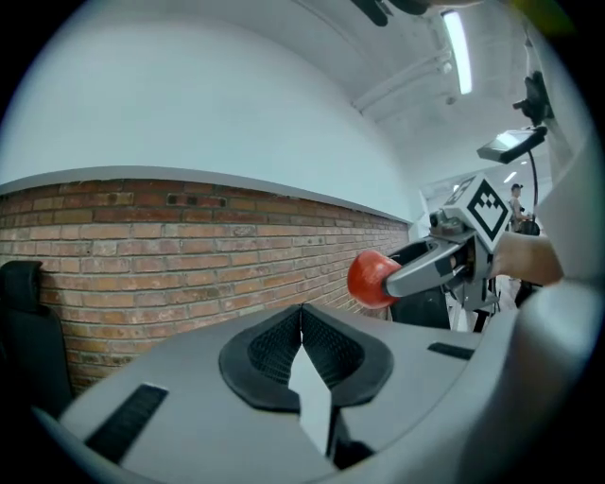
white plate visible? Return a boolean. False
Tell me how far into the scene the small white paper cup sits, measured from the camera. Not in view
